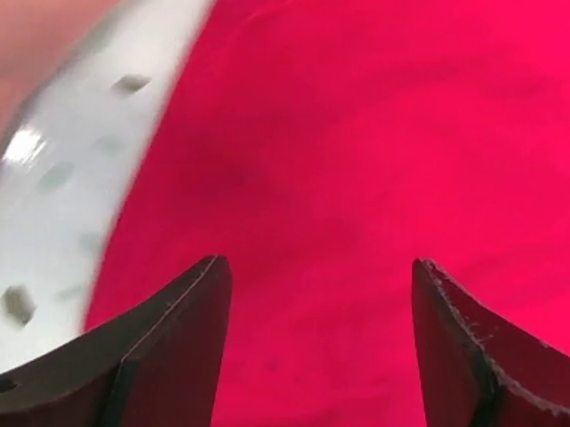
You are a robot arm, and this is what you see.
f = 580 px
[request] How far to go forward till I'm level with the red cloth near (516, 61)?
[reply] Roughly 100 mm ahead of the tips.
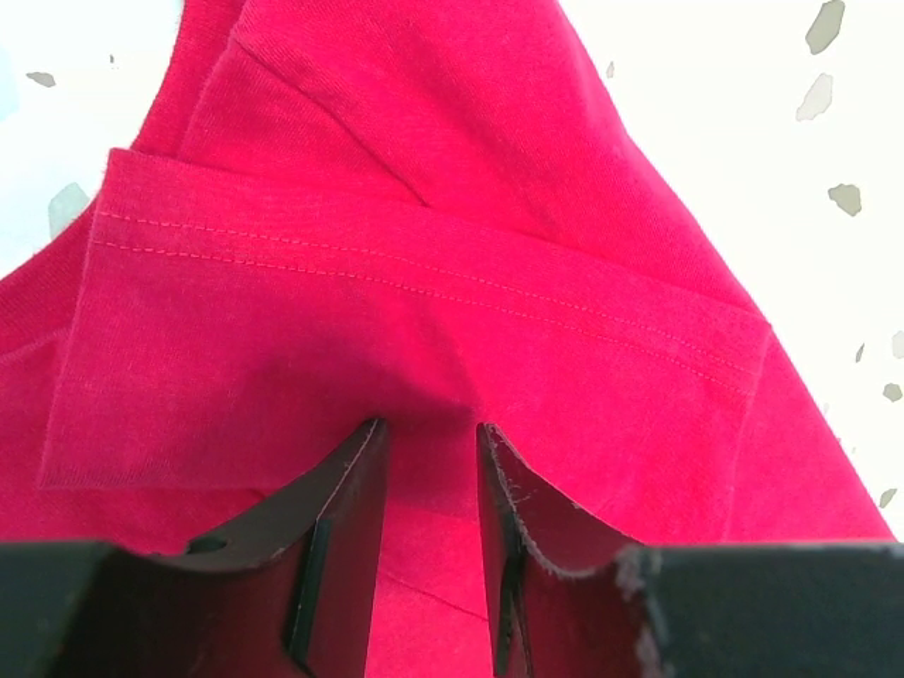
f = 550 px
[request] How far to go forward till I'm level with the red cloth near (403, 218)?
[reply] Roughly 36 mm ahead of the tips.
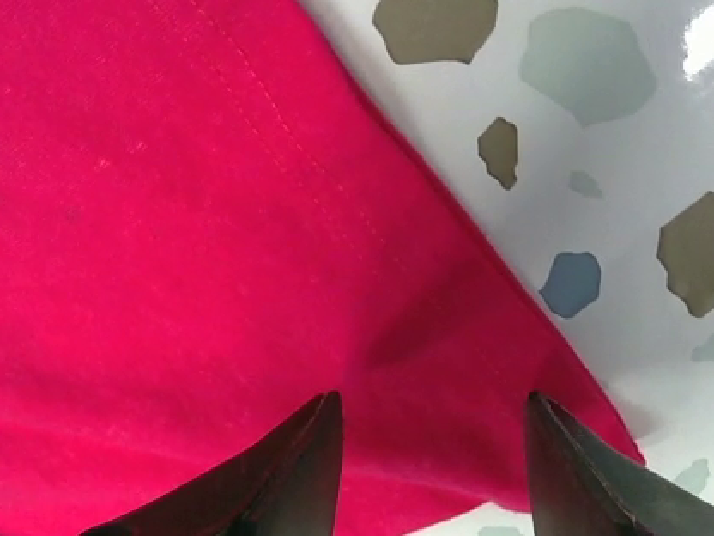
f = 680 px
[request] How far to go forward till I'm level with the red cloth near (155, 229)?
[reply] Roughly 28 mm ahead of the tips.
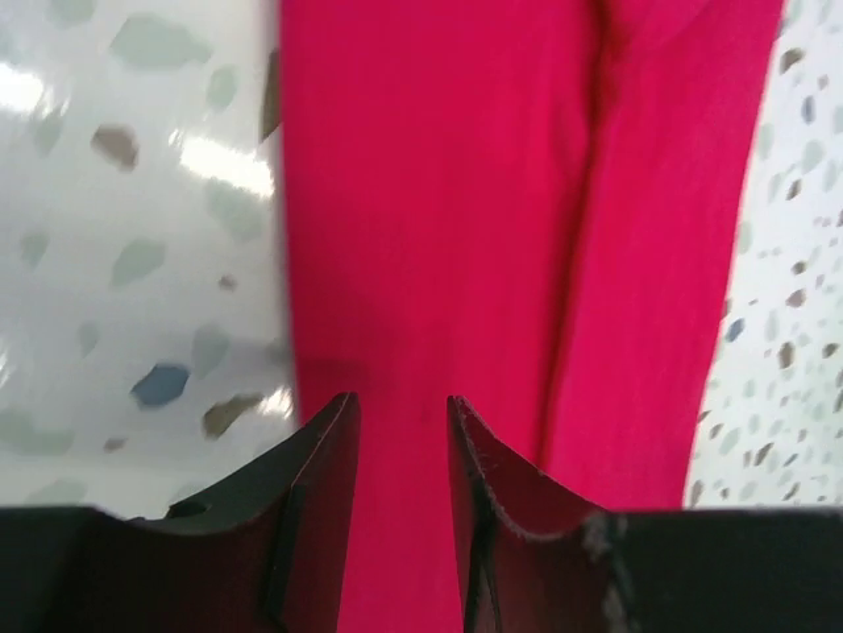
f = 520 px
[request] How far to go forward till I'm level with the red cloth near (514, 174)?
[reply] Roughly 84 mm ahead of the tips.
